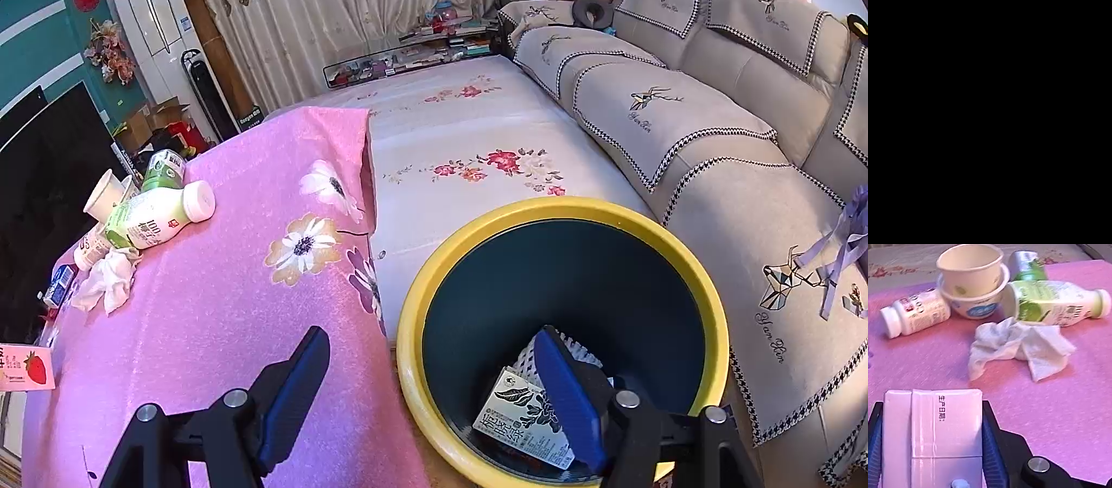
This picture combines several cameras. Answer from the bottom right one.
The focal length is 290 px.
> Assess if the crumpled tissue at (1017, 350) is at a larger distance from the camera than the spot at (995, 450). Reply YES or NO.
YES
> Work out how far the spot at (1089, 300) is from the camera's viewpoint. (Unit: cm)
The spot at (1089, 300) is at a depth of 35.8 centimetres.
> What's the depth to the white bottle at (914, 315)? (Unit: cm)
The camera's distance to the white bottle at (914, 315) comes out to 33.9 centimetres.
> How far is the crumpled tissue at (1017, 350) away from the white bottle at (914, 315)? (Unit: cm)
The 3D distance between the crumpled tissue at (1017, 350) and the white bottle at (914, 315) comes to 13.2 centimetres.
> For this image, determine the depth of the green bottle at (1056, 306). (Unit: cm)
As far as I can tell, the green bottle at (1056, 306) is 33.8 centimetres from the camera.
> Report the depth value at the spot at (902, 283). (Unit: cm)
The spot at (902, 283) has a depth from the camera of 167.6 centimetres.
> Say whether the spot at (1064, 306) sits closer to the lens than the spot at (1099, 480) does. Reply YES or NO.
NO
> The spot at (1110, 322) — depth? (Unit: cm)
Seen from the camera, the spot at (1110, 322) lies at a depth of 38.7 centimetres.
